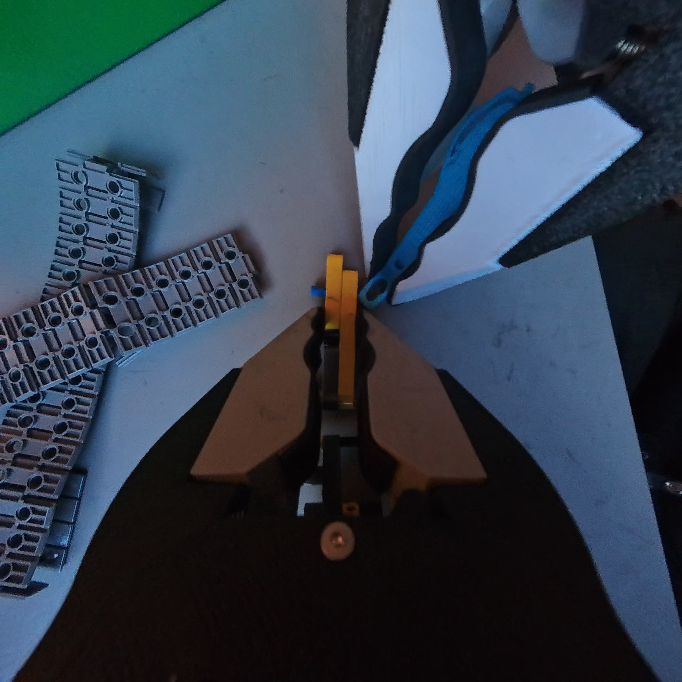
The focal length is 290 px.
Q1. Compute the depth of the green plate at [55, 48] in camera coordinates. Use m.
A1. Approx. 0.131m

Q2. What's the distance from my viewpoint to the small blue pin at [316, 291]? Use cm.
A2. Approx. 14.7cm

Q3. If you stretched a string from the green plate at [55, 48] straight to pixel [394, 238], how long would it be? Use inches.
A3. Approx. 7.0in

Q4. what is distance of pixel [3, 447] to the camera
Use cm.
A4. Approx. 13.2cm

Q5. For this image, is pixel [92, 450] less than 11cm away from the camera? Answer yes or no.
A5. No

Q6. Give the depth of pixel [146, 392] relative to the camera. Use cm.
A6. Approx. 14.8cm

